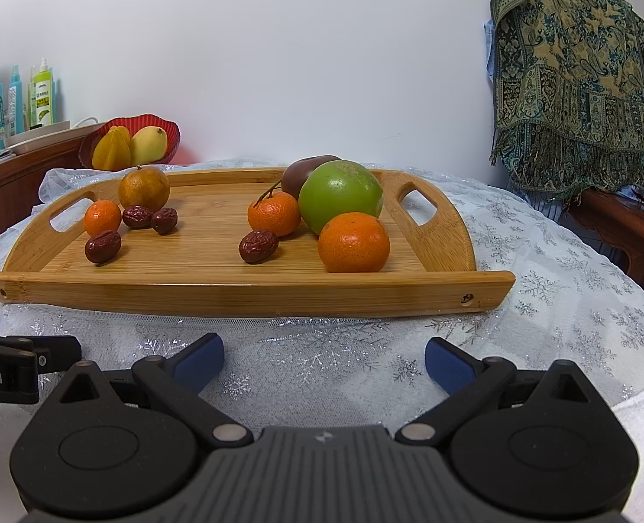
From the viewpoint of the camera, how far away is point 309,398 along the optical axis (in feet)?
0.432

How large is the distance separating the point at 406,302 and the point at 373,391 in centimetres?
5.3

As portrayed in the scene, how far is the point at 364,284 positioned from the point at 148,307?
11.8 cm

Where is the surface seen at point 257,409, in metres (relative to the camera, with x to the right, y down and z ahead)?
(-0.028, 0.063, 0.125)

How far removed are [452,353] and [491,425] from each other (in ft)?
0.187

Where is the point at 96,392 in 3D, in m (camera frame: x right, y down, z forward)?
(-0.059, 0.034, 0.064)

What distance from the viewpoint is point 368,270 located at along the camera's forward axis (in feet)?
0.584

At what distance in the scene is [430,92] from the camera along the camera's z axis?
2.041 ft

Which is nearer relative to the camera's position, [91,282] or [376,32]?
[91,282]

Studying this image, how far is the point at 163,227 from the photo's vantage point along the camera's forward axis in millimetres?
240

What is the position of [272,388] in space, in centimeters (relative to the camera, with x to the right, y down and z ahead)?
(-2.2, 5.7, 13.6)

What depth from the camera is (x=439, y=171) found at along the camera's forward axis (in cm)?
70.5

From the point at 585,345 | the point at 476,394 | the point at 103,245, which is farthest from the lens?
the point at 103,245

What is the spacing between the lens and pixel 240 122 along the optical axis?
661 millimetres

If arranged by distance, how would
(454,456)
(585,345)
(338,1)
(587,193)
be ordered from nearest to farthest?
(454,456) < (585,345) < (587,193) < (338,1)

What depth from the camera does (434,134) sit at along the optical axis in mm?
666

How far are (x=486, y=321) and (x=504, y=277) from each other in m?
0.029

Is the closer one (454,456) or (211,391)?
(454,456)

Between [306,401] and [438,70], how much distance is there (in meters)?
0.724

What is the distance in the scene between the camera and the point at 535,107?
486 millimetres

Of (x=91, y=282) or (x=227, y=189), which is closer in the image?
(x=91, y=282)

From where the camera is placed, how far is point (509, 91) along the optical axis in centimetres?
56.2

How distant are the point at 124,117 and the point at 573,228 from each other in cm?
106.7
